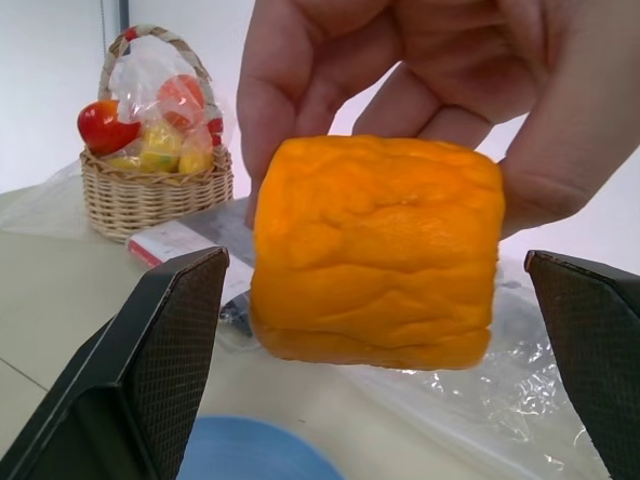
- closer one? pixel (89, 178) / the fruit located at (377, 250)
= fruit located at (377, 250)
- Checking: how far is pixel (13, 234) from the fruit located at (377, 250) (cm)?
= 57.7
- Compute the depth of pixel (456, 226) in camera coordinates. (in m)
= 0.092
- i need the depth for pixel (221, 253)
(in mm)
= 99
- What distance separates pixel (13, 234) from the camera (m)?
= 0.513
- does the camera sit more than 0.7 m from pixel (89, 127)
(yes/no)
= No.
